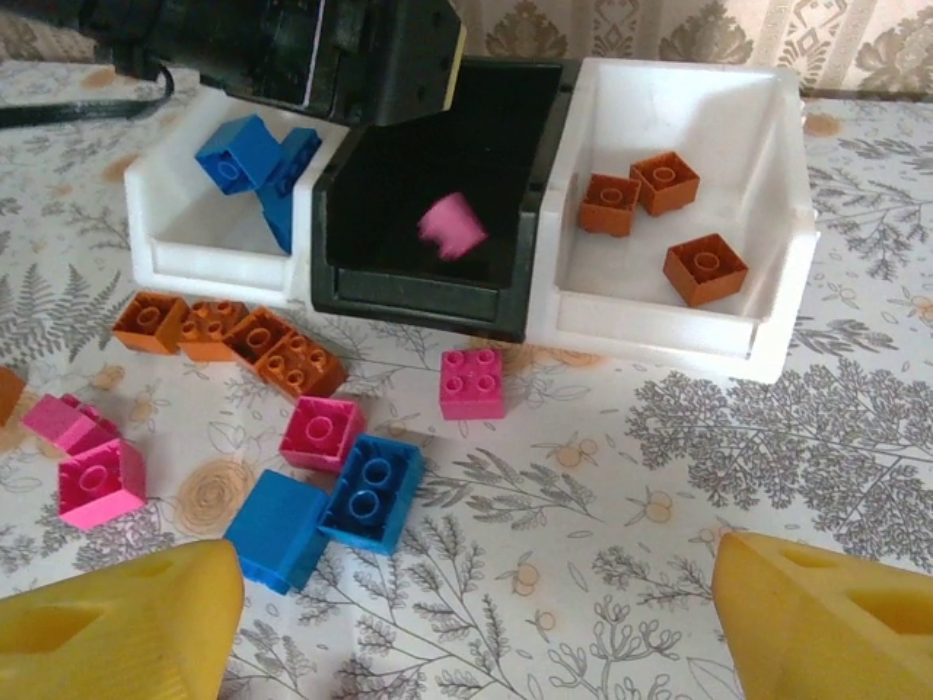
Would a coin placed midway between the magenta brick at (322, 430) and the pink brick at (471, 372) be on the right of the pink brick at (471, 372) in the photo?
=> no
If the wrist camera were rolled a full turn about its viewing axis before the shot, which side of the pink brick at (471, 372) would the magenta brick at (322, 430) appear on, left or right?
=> left
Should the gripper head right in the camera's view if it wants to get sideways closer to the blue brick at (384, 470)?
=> no
